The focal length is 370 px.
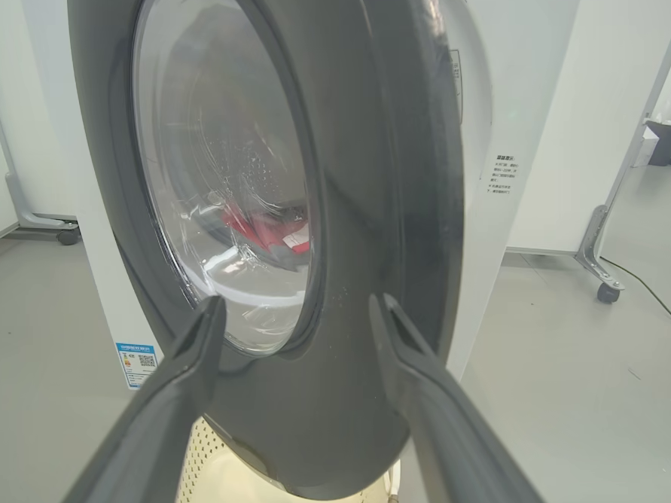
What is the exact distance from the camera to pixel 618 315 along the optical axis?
3.082ft

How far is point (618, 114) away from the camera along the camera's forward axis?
931mm

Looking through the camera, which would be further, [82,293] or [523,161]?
[82,293]

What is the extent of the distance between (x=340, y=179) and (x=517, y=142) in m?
0.324

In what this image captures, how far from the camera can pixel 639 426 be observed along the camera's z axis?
65.4 centimetres

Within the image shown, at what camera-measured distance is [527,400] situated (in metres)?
0.679

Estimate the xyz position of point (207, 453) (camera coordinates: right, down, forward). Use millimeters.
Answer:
(-173, 277, 490)

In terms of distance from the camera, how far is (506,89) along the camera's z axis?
36.5 cm

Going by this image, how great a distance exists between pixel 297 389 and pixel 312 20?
171 mm

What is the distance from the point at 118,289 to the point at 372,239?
0.455m

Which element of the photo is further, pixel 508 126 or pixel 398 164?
pixel 508 126

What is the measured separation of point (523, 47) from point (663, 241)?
137.6cm

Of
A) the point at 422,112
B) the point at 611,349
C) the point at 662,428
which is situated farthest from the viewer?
the point at 611,349

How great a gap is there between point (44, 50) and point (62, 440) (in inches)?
20.41

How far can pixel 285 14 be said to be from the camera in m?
0.120

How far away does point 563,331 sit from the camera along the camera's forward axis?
2.815 ft

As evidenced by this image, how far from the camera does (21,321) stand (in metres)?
0.669

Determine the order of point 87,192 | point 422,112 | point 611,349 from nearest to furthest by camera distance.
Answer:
point 422,112 < point 87,192 < point 611,349

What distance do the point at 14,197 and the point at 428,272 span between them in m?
1.101

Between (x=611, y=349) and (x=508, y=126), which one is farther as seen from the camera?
(x=611, y=349)

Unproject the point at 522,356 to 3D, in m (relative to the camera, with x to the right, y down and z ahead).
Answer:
(0.367, 0.208, 0.776)

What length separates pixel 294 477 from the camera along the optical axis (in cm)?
23.7

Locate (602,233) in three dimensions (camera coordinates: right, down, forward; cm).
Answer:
(73.2, -5.2, 108.1)
